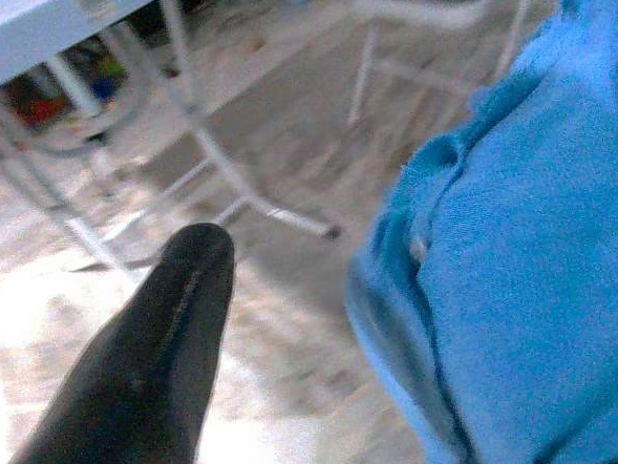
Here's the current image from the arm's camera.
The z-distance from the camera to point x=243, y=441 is 81.7 cm.
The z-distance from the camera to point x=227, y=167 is 97.3 cm.
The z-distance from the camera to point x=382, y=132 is 121.8 cm.
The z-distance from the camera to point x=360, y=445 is 77.6 cm.
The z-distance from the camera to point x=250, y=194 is 100.6 cm.
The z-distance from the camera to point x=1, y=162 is 67.5 cm.
